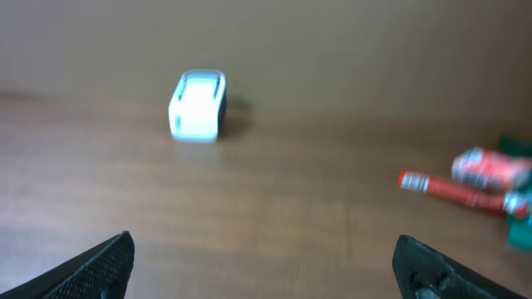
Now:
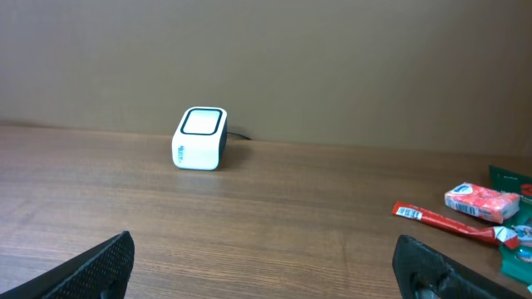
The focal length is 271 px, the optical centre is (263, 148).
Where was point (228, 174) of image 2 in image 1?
[228, 144]
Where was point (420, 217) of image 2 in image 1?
[425, 190]
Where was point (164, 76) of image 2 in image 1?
[158, 43]
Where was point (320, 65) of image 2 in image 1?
[324, 28]
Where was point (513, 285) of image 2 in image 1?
[520, 256]
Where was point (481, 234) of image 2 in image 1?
[489, 207]
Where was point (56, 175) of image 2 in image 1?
[51, 148]
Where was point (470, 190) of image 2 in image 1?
[478, 160]
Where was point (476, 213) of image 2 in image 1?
[484, 186]
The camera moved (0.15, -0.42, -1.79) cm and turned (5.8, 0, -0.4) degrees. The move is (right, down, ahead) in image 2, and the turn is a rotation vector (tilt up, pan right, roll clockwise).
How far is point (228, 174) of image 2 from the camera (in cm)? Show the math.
In image 1: (228, 144)
Lens distortion: small
Without the rotation = (228, 144) rotated by (-5.8, 0, 0.4) degrees = (228, 171)
Parallax in y = 171 - 174 = -3 px, too small to triangulate
Depth ≈ 50.5 cm
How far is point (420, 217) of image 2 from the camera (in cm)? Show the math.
In image 1: (425, 190)
Lens distortion: small
Without the rotation = (425, 190) rotated by (-5.8, 0, 0.4) degrees = (428, 220)
Parallax in x = 428 - 420 = 8 px, too small to triangulate
Depth ≈ 39.1 cm
